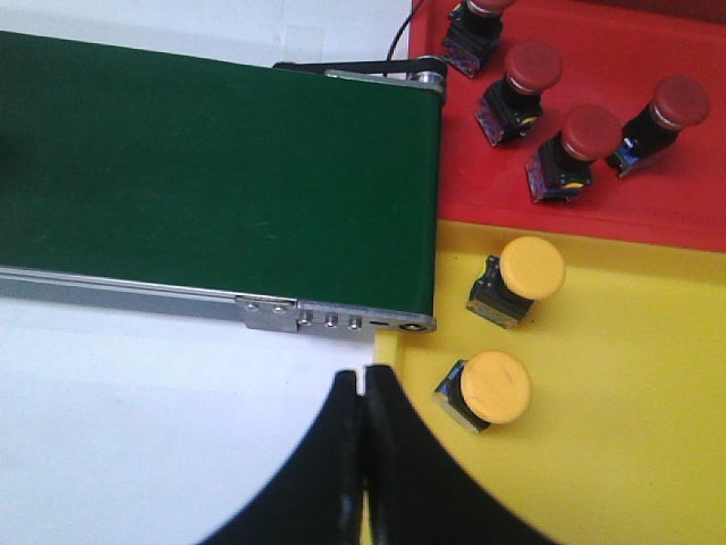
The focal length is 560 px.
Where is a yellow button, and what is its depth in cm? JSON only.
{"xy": [495, 380], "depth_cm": 29.7}
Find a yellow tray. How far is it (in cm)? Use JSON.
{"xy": [614, 457], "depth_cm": 36.1}
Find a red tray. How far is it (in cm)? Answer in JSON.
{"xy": [618, 50], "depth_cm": 47.6}
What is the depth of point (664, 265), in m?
0.397
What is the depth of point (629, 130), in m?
0.405
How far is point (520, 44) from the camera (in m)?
0.369
